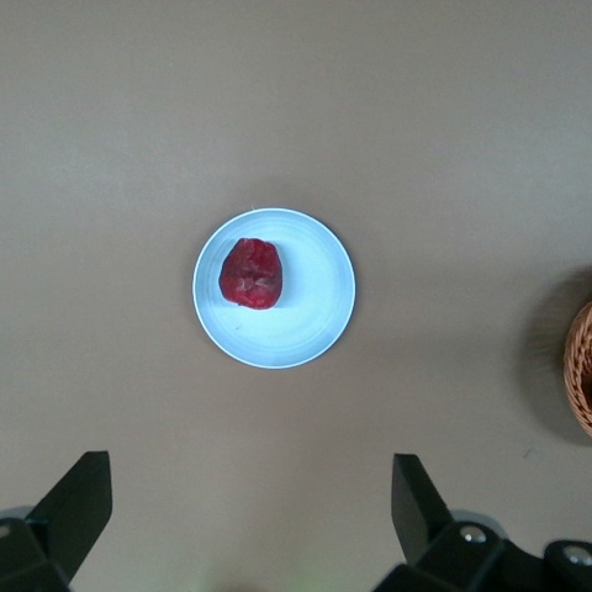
Along the direction of approach, how far does the apple lie ahead of the tips (cm)?
=> 37.2 centimetres
in gripper frame, up/down to the apple (cm)?
=> 6.1 centimetres up
